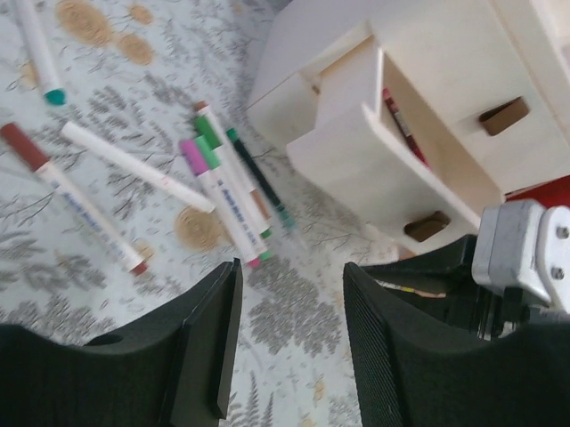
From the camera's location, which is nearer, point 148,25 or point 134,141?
point 134,141

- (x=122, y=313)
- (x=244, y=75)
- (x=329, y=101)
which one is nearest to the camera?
(x=122, y=313)

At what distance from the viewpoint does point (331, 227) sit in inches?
17.33

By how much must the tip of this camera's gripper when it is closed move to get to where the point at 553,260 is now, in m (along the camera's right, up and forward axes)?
(0.119, -0.001, 0.018)

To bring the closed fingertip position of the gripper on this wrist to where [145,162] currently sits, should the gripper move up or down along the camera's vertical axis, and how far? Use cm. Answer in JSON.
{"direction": "up", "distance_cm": 6.0}

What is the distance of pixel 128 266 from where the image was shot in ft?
0.861

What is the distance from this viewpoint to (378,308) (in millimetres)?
93

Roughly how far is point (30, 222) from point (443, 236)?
0.318 metres

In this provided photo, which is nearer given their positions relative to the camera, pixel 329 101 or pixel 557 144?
pixel 329 101

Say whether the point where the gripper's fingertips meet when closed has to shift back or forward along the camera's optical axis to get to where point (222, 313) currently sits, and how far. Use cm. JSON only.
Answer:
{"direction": "back", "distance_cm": 4.2}

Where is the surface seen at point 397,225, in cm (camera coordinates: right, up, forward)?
(10.2, -1.1, 34.3)

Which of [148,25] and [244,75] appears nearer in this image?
[148,25]

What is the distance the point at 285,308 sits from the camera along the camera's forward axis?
1.172 ft

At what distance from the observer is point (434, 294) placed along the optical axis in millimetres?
266

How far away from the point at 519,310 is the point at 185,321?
170mm

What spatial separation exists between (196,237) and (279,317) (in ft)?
0.350

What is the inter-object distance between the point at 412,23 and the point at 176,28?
0.219 metres

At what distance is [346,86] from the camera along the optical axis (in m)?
0.293

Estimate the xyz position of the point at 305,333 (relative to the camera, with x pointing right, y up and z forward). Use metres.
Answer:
(0.020, -0.115, 0.366)

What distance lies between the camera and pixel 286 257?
0.377 meters

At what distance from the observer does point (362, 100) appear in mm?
270

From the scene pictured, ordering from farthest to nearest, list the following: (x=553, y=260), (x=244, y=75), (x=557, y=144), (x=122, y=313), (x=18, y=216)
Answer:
(x=244, y=75) → (x=557, y=144) → (x=122, y=313) → (x=18, y=216) → (x=553, y=260)

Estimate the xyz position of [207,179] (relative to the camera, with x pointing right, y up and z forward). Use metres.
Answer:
(-0.065, 0.029, 0.328)

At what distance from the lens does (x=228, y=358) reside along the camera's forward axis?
0.116m

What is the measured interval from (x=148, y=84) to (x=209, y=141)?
0.068 m

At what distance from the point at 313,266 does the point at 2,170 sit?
27.2cm

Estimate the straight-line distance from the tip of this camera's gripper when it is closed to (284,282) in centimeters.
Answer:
22.1
